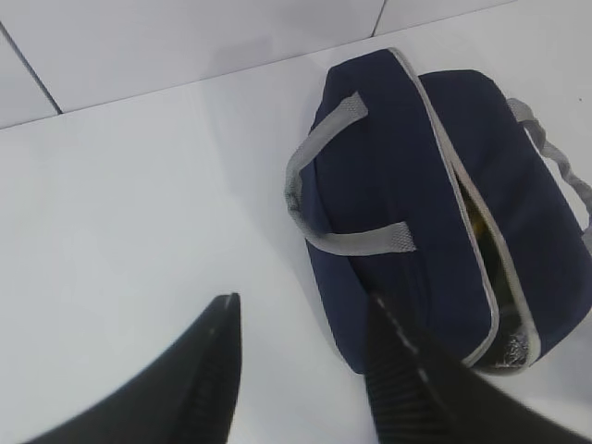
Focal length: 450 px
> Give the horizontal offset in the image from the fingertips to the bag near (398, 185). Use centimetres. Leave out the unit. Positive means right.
+5.8
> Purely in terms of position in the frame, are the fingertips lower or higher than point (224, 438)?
higher
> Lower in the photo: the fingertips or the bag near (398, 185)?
the fingertips
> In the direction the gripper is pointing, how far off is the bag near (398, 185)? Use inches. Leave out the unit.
6.3
